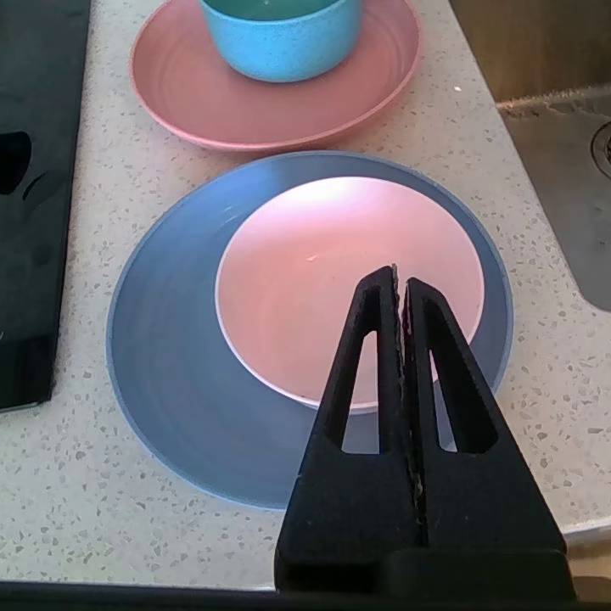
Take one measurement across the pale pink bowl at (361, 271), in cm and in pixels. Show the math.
Physical span ≈ 11.9 cm
Edge pixels: (222, 332), (462, 228)
Span in pixels = √((462 − 222)² + (332 − 228)²) = 262 px
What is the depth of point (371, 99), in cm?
36.2
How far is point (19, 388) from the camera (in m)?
0.281
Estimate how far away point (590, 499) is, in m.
0.245
